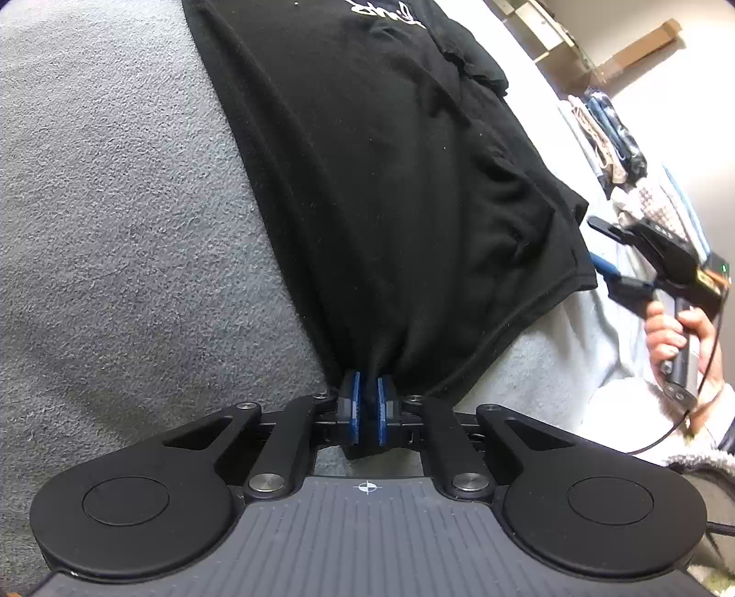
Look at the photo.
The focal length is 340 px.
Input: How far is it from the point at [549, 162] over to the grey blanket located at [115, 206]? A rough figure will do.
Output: 47 cm
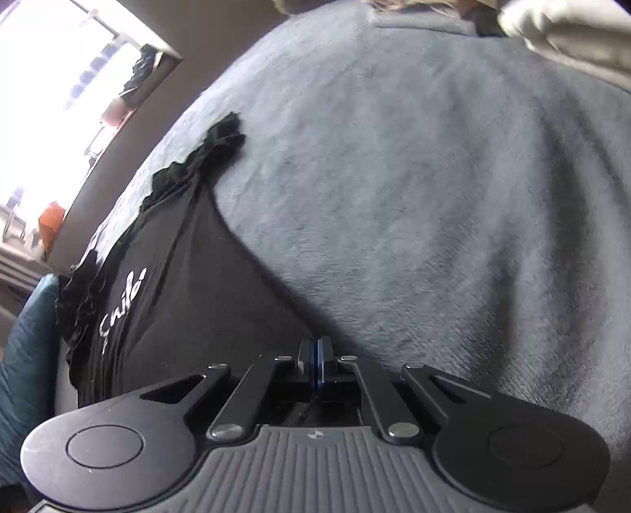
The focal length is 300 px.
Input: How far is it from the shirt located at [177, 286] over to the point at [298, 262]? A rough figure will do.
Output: 16 cm
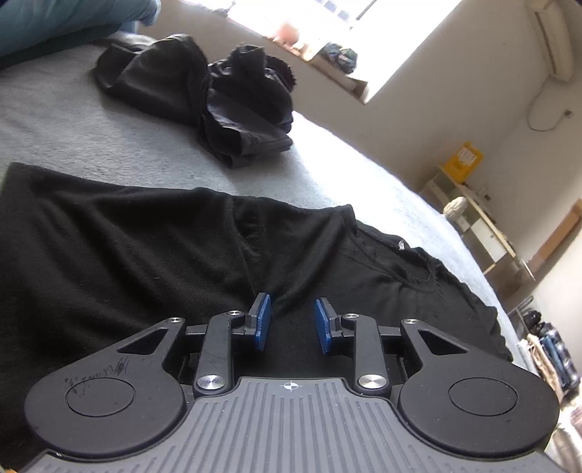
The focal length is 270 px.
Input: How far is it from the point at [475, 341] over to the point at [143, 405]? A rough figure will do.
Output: 44 cm
